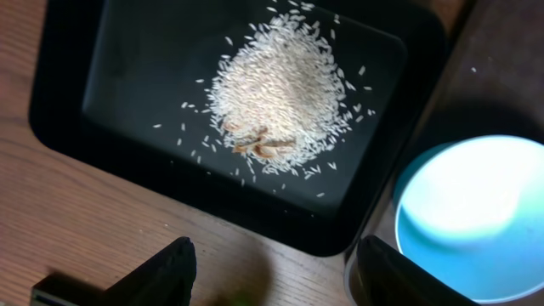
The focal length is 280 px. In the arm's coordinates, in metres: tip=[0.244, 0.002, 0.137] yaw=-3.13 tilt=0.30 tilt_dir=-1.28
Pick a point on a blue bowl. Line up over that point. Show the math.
Blue bowl: at (494, 272)
Going straight down, the gripper lands at: (287, 164)
Offset right in the image ≈ 0.164 m
Offset up in the image ≈ -0.076 m
Image right, in the arm's axes = (cos(yaw), sin(yaw)) = (cos(-3.13), sin(-3.13)) = (-1.000, -0.012)
Image up, in the arm's axes = (-sin(yaw), cos(yaw)) = (0.012, -1.000)
Move = offset right * image right + offset up * image up = 0.164 * (-1.000, -0.012) + (-0.076) * (0.012, -1.000) = (-0.165, 0.074) m
Target = tip + move = (0.244, 0.002) + (-0.165, 0.074) = (0.079, 0.076) m
Distance to move = sqrt((-0.165)^2 + 0.074^2) = 0.181 m
Already lined up (within 0.02 m)? 0.181 >= 0.02, so no
